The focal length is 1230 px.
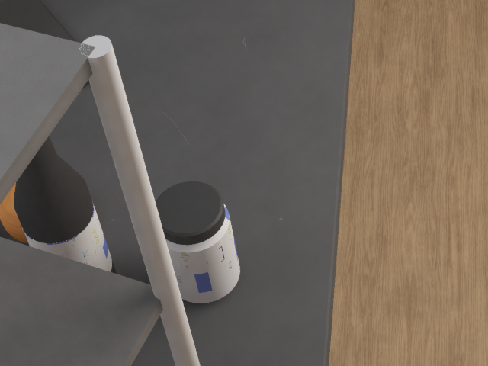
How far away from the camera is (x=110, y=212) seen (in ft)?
3.758

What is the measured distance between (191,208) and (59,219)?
0.366 feet

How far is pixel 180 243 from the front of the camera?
1.001 m

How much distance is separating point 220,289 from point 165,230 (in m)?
0.087

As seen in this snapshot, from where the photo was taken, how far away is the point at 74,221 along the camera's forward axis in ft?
3.188

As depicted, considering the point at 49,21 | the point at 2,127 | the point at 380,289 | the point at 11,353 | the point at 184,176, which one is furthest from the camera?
the point at 380,289

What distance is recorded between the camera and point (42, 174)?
37.01 inches

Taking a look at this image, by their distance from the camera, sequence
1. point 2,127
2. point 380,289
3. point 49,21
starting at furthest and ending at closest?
point 380,289 > point 49,21 > point 2,127

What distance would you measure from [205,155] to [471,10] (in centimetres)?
132.9

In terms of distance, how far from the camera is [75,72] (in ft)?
2.040

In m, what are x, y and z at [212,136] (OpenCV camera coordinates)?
(-0.031, -0.045, 1.192)

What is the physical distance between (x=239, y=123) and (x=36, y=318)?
44.7cm

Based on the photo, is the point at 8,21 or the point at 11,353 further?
the point at 8,21

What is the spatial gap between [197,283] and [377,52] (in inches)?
54.03

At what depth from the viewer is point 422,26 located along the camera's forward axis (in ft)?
7.766

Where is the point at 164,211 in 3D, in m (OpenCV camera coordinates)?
(-0.065, 0.023, 1.009)

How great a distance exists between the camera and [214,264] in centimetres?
102.5

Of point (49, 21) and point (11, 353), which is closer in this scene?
point (11, 353)

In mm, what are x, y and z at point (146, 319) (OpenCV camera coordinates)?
(-62, 87, 785)

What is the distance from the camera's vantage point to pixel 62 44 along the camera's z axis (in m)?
0.636

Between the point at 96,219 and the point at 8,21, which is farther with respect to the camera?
the point at 8,21

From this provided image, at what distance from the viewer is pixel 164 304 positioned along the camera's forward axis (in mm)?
797

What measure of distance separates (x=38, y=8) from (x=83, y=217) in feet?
1.379
